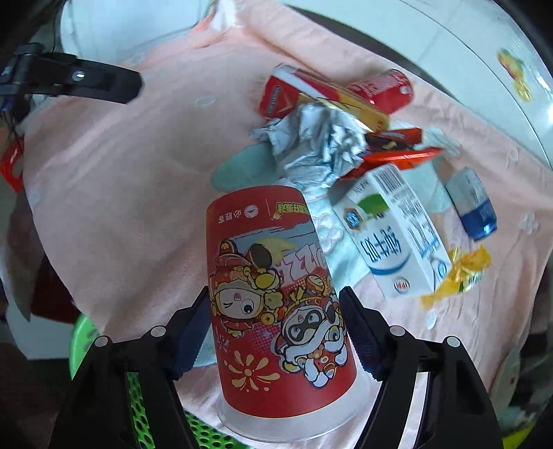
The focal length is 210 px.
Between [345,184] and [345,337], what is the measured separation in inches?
5.03

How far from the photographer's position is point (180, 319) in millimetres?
81

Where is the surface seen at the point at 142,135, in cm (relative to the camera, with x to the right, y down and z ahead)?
(-15.2, -11.4, 19.0)

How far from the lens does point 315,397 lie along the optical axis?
0.066 meters

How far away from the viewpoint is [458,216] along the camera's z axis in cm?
25.2

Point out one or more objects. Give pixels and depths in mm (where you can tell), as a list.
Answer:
- green perforated basket (138, 410)
- pink blanket (131, 180): 170 mm
- small blue-capped bottle (472, 204)
- white milk carton (397, 235): 139 mm
- yellow candy wrapper (456, 273): 151 mm
- red printed cup (277, 290): 79 mm

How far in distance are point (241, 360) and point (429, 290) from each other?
0.141 meters

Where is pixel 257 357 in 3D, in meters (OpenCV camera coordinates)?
(-0.007, 0.046, 0.071)

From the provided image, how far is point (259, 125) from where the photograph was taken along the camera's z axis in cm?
22.3

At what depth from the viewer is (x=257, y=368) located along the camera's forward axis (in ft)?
0.229

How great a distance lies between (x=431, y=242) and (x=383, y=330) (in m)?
0.107

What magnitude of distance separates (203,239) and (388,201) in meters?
0.148

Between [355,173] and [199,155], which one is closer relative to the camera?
[355,173]

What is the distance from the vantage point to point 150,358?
0.058 metres

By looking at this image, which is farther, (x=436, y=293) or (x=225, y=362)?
(x=436, y=293)

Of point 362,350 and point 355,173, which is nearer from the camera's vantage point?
point 362,350

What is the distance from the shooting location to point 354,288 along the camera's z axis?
17.9 centimetres

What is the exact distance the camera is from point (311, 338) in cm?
7.4
